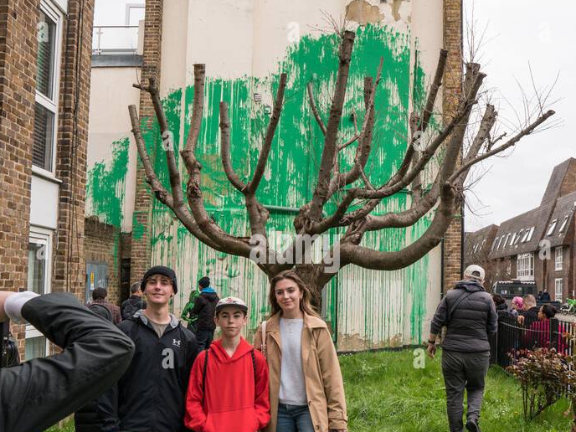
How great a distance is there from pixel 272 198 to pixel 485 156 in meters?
8.26

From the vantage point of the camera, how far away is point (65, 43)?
953 cm

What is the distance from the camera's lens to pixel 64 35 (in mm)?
9540

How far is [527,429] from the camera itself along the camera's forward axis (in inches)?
290

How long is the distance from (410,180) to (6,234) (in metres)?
4.65

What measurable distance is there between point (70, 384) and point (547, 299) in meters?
26.4

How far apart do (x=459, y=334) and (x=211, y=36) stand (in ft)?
36.7

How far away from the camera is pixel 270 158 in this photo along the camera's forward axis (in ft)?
51.1

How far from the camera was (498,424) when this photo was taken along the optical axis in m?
7.61

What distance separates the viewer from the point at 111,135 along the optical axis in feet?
54.9

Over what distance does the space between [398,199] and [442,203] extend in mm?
9242

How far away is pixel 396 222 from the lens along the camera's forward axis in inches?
295

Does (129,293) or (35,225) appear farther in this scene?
(129,293)

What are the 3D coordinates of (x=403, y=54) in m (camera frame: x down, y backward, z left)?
(-3.81, -15.92, -2.76)

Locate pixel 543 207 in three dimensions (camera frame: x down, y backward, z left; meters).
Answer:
(-0.70, -58.74, -23.30)

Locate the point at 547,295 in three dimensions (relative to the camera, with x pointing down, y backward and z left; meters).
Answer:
(3.30, -26.01, -10.66)

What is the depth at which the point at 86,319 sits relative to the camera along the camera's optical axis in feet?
6.13

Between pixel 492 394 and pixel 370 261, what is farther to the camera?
pixel 492 394

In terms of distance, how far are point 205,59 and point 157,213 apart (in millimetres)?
3959

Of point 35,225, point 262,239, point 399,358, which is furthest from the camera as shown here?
point 399,358

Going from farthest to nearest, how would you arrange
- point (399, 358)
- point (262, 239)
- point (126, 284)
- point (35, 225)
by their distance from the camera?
1. point (126, 284)
2. point (399, 358)
3. point (35, 225)
4. point (262, 239)

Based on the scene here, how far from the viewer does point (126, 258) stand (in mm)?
15493

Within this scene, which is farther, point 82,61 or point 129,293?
point 129,293
